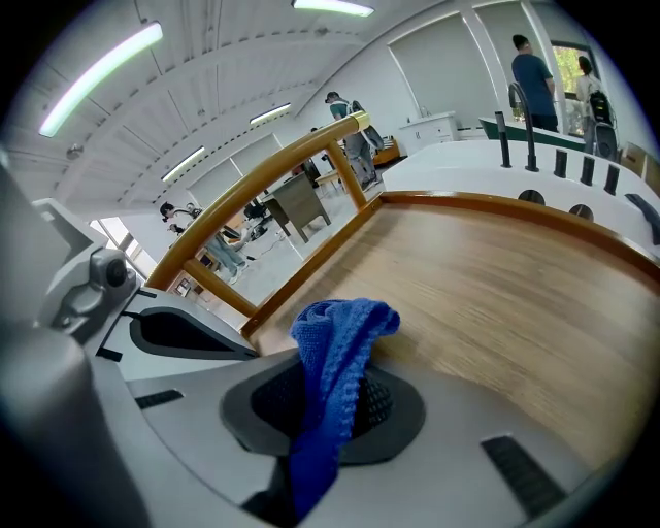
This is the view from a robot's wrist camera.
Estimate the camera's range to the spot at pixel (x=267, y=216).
4.802 metres
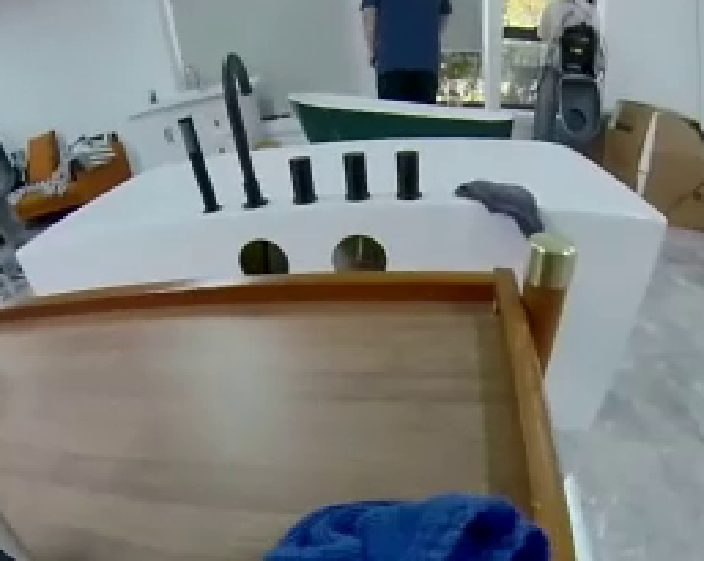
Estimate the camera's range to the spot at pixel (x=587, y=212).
0.747 metres
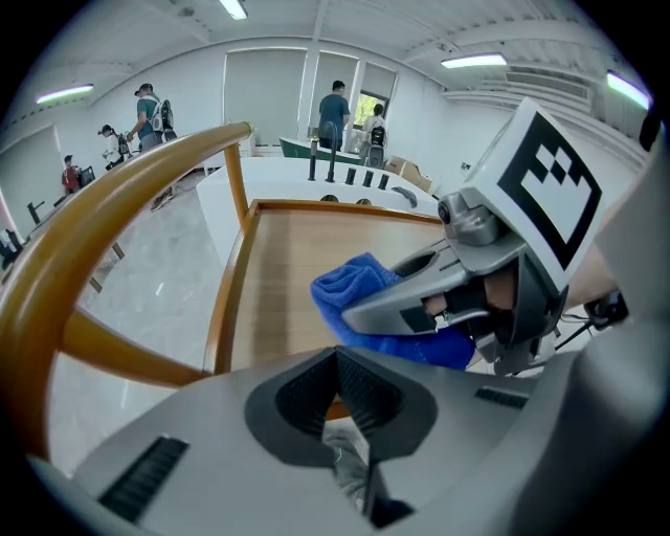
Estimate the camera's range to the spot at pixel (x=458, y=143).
2.452 metres
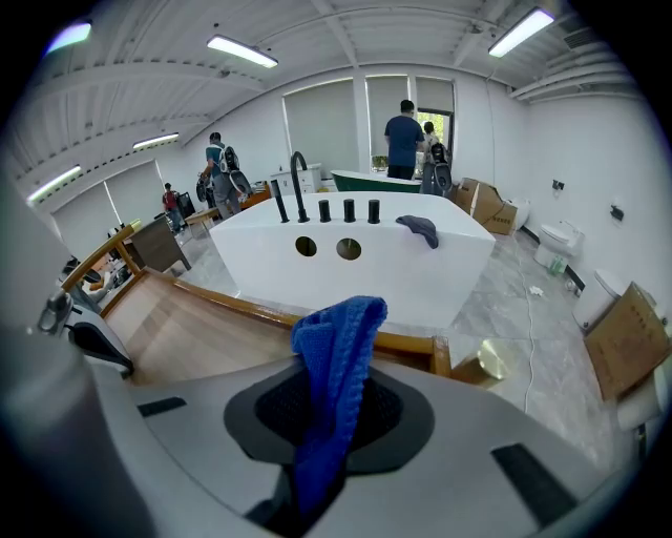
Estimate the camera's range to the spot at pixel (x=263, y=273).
0.958 metres
